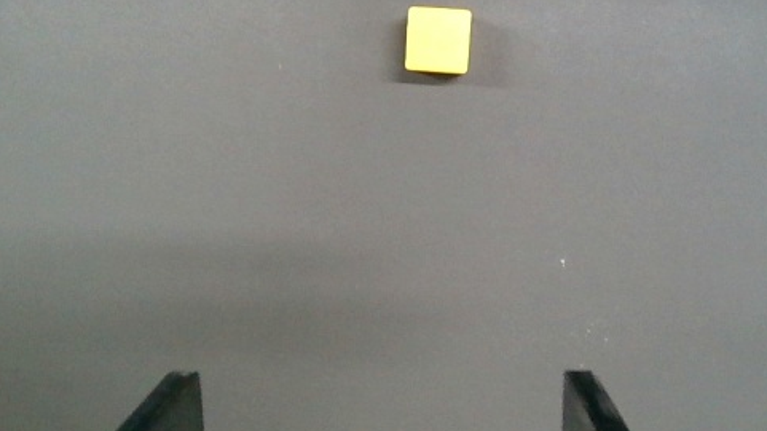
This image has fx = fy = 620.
- Give me the depth of the yellow block.
A: 53.0 inches
B: 31.9 inches
C: 19.2 inches
D: 88.1 inches
- C
- Does a 1 inch opening suffice to grasp the yellow block across its width?
A: Yes
B: No
- B
